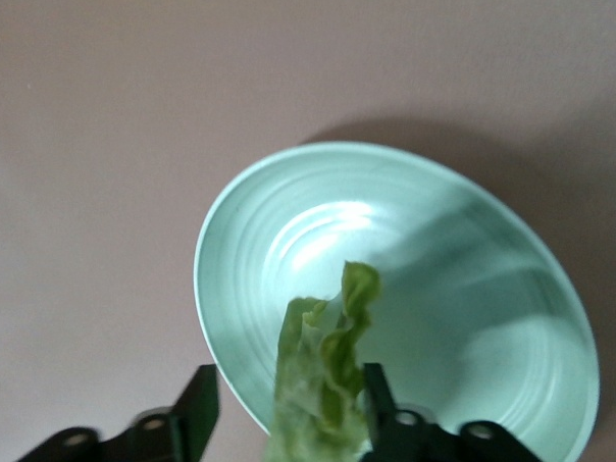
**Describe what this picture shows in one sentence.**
A black gripper is at a piece of green lettuce in front of a round, pale turquoise plate on a plain pinkish-beige surface.

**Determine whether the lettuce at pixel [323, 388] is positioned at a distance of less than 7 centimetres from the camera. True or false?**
False

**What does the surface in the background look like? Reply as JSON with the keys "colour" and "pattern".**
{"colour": "pinkish beige", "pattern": "plain"}

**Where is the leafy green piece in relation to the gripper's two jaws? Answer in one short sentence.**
It is between the gripper's two jaws.

